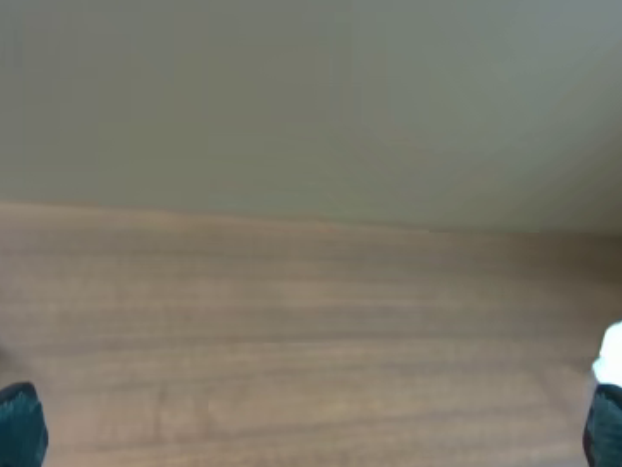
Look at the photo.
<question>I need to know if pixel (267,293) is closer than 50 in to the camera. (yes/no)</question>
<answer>yes</answer>
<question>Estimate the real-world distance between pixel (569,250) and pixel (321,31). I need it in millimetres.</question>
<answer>520 mm</answer>
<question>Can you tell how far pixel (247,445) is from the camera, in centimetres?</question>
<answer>40.7 cm</answer>
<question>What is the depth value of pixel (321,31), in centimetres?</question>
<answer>58.7 cm</answer>
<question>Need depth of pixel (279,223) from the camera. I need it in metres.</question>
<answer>0.706 m</answer>
